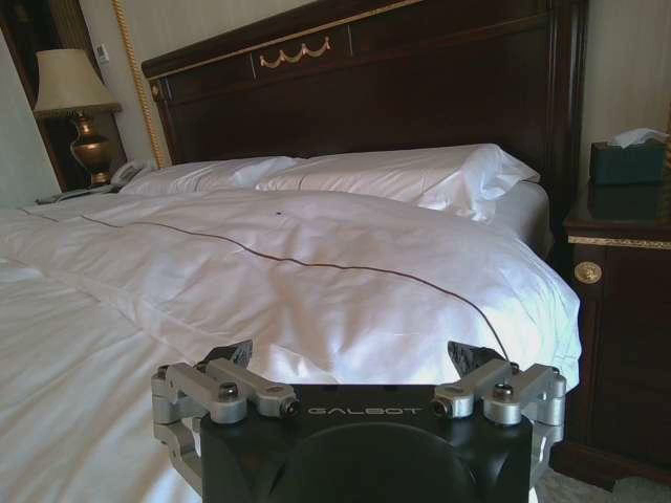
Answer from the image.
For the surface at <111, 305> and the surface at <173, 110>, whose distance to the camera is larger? the surface at <173, 110>
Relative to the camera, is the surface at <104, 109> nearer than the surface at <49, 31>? yes
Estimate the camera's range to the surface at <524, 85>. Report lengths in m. 1.135 metres
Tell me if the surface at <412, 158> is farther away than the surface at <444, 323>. yes
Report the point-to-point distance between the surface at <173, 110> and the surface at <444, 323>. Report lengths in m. 2.090 metres
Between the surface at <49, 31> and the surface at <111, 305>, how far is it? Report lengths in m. 3.516 metres
